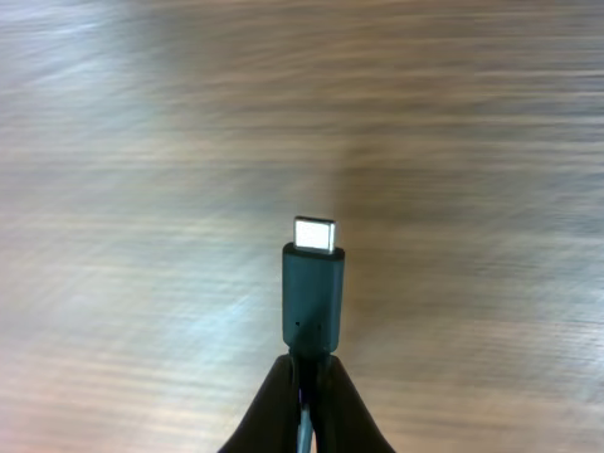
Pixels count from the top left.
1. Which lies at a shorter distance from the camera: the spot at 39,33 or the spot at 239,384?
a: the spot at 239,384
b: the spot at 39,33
b
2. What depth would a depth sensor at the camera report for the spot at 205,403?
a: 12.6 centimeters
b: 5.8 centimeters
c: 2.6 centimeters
a
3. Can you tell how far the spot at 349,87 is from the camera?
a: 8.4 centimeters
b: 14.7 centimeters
a
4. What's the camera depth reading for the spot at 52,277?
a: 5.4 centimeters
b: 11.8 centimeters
b
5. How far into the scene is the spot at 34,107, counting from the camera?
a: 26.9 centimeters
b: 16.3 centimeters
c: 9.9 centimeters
c
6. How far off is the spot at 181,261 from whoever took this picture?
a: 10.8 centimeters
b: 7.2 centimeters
a
